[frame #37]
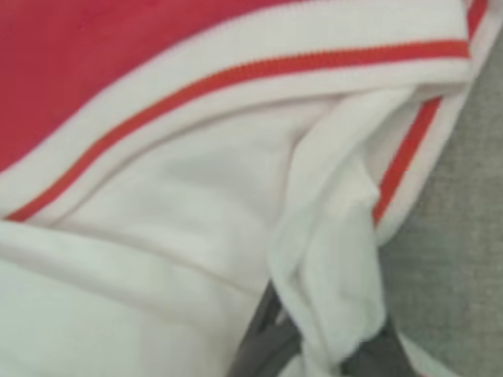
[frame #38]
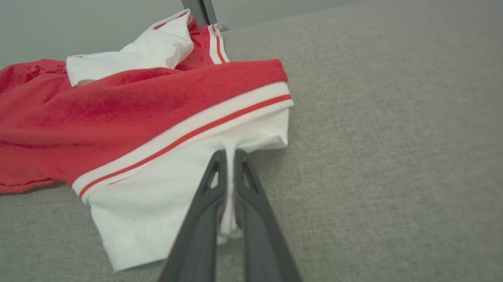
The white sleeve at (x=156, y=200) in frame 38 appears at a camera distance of 5.2 in.
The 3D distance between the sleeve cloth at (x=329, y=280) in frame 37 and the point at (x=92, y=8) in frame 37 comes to 3.3 in.
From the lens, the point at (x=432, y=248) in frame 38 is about 4.5 in away.
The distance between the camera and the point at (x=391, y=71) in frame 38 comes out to 7.6 in.
